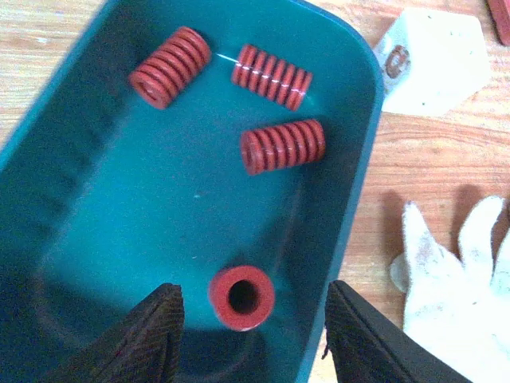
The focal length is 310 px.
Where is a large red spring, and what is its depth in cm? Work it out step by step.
Location: (169, 69)
Edges: (142, 96), (201, 37)
Apparent size = √((201 - 142)² + (96 - 37)²) = 83 px
True size ≈ 5.8 cm
Depth = focal length · true size / apparent size = 310 · 5.8 / 83 = 21.7 cm
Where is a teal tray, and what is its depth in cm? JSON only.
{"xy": [128, 197], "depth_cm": 20.0}
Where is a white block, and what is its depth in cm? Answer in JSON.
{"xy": [431, 55], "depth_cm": 20.4}
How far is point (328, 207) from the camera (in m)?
0.176
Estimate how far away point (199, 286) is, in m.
0.194
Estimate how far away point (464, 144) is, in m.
0.259
